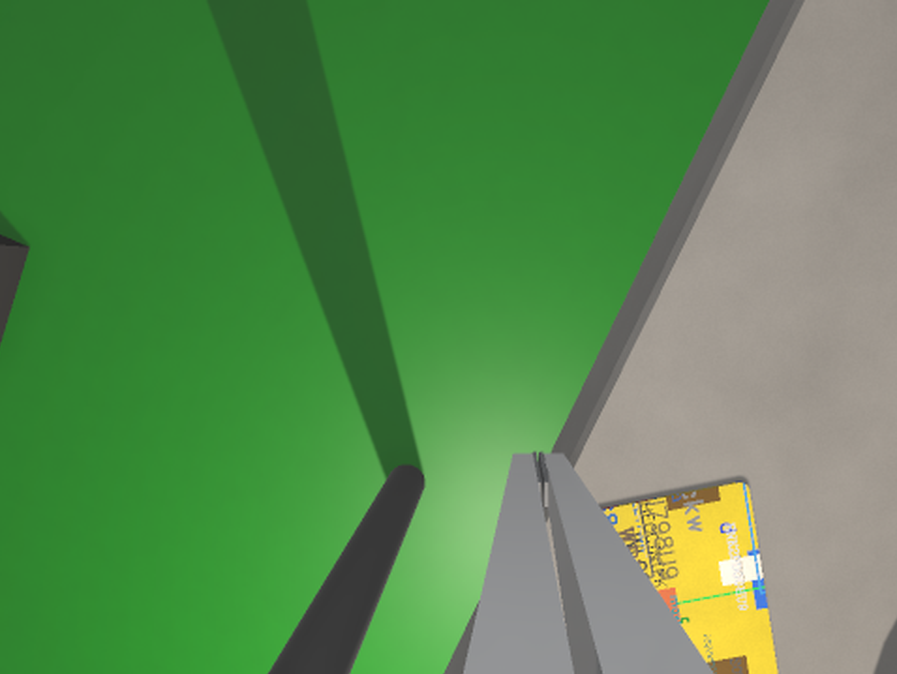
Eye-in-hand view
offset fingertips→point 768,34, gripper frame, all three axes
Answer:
Right by 2.8 inches, up by 5.3 inches, forward by 0.5 inches
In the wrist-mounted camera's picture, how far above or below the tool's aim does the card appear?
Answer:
Down by 1.5 inches
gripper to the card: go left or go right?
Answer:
Right
